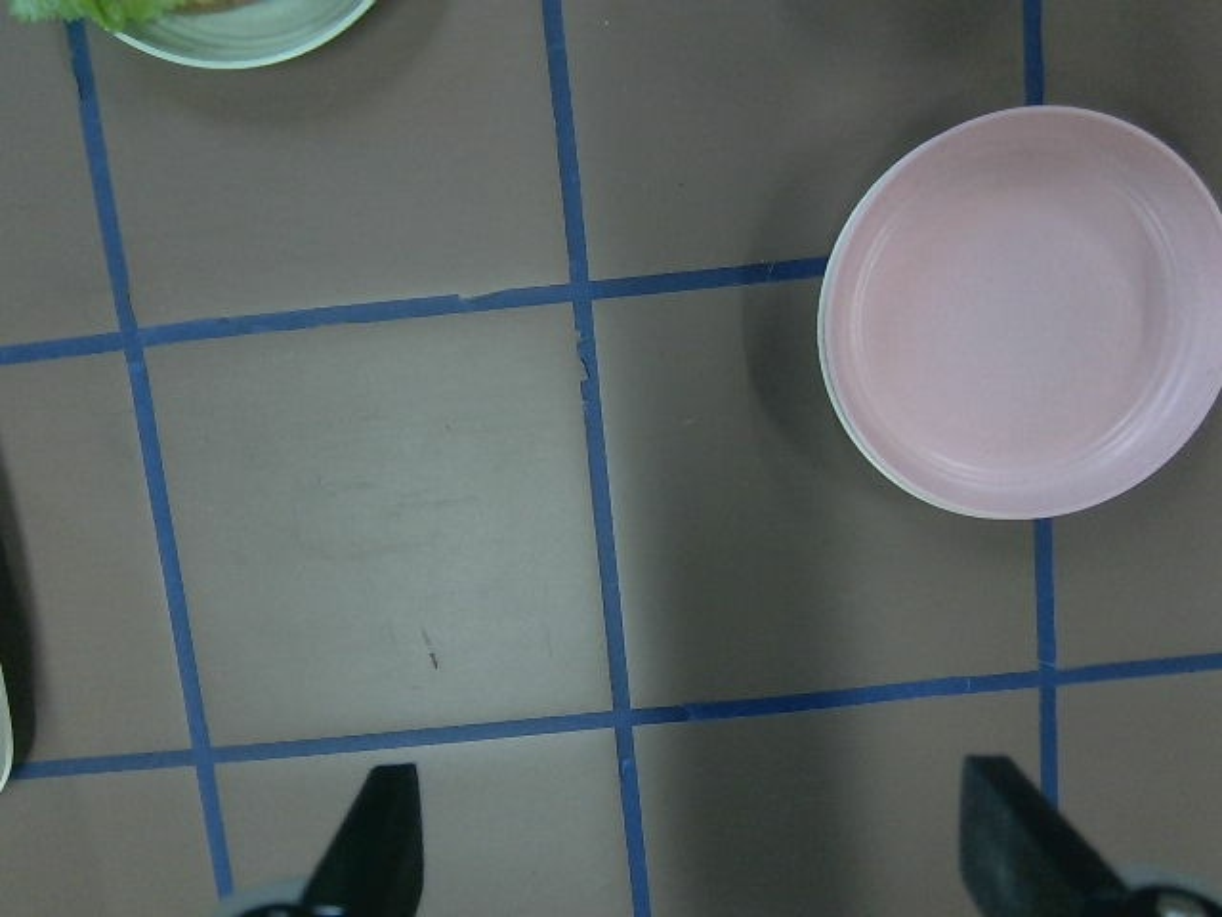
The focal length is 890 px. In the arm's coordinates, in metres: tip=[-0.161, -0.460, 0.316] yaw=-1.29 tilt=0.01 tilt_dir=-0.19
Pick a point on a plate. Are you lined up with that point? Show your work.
Plate: pixel (1020, 300)
Going straight down, the gripper lands at: (640, 505)
Gap right in the image ~ 0.202 m
Gap up in the image ~ 0.106 m
Image right, in the arm's axes = (cos(yaw), sin(yaw)) = (cos(-1.29), sin(-1.29)) = (0.277, -0.961)
Image up, in the arm's axes = (-sin(yaw), cos(yaw)) = (0.961, 0.277)
Move = gap right * image right + gap up * image up = 0.202 * (0.277, -0.961) + 0.106 * (0.961, 0.277) = (0.158, -0.165) m
Goal = tip + move = (-0.161, -0.460) + (0.158, -0.165) = (-0.003, -0.625) m
Length of the move = sqrt(0.158**2 + (-0.165)**2) = 0.228 m
Lined up (within 0.02 m)? 0.228 >= 0.02, so no
